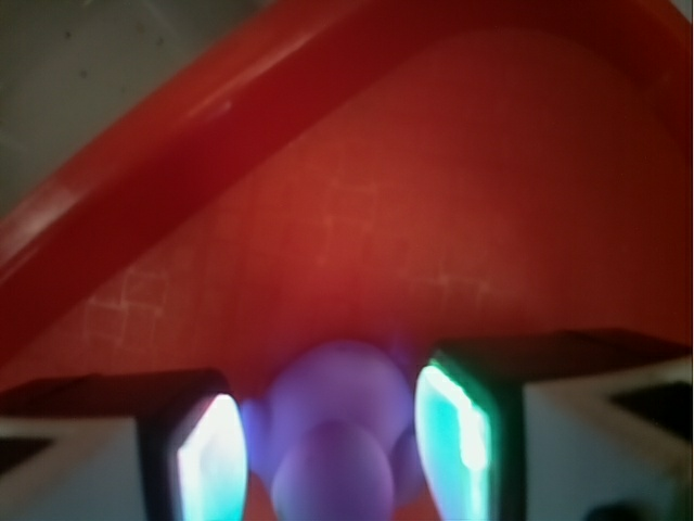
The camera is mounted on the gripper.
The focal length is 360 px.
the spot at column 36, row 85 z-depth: 15.9 cm
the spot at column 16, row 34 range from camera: 15.9 cm
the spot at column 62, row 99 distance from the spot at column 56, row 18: 4.7 cm
